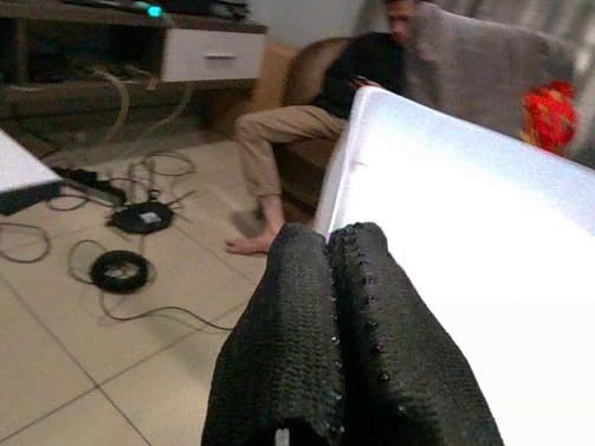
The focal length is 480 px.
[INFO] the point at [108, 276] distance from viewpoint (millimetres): 1300
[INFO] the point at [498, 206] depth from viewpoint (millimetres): 217
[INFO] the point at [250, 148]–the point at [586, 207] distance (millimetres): 1319
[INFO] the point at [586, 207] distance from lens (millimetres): 217
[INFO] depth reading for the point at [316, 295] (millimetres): 68
